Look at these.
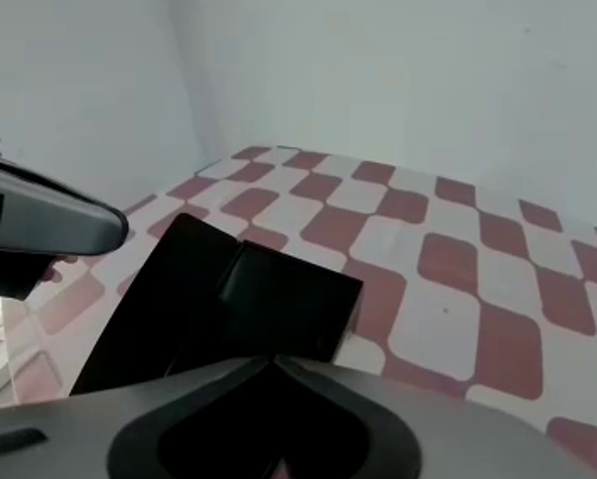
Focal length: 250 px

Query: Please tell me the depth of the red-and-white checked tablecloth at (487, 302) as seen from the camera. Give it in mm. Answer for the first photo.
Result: The distance between the camera and the red-and-white checked tablecloth at (487, 302) comes out to 220 mm.
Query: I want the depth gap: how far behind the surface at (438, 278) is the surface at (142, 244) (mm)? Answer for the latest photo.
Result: The camera's distance to the surface at (142, 244) is greater than its distance to the surface at (438, 278) by 62 mm.
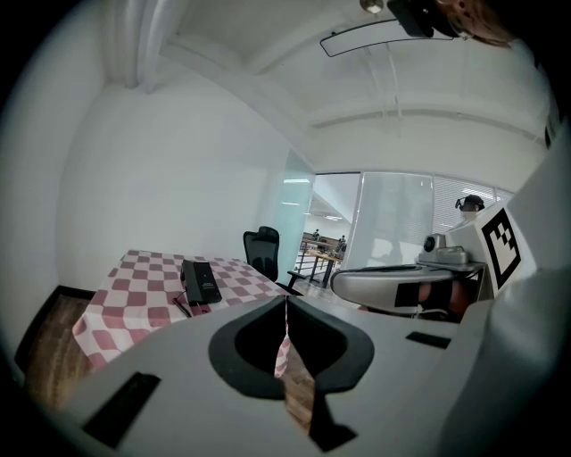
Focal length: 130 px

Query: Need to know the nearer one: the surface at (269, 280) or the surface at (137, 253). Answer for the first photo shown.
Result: Depth-wise, of the surface at (269, 280) and the surface at (137, 253), the nearer is the surface at (269, 280).
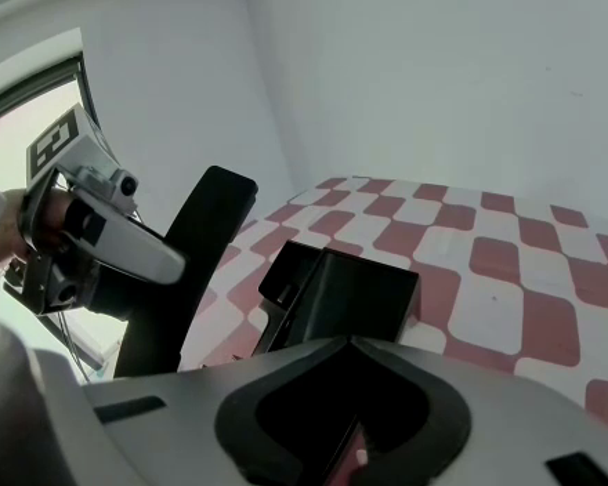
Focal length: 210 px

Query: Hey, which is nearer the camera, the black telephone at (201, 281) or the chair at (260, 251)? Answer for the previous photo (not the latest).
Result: Weighing the black telephone at (201, 281) against the chair at (260, 251) for camera distance, the nearer is the black telephone.
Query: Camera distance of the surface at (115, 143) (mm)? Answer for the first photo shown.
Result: The camera sees the surface at (115, 143) at a depth of 1028 mm.
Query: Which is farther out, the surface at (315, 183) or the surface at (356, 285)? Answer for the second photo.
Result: Of the surface at (315, 183) and the surface at (356, 285), the camera is farther from the surface at (315, 183).
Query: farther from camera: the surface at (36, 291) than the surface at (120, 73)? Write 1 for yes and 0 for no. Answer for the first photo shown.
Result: 0
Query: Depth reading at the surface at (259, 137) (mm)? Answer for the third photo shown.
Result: Along the camera's viewing axis, the surface at (259, 137) is 1378 mm out.
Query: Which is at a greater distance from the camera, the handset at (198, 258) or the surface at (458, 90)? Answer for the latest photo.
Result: For the handset at (198, 258) versus the surface at (458, 90), the deeper object is the surface at (458, 90).
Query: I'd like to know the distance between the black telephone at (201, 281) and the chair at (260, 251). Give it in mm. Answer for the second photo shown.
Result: The 3D distance between the black telephone at (201, 281) and the chair at (260, 251) comes to 1061 mm.
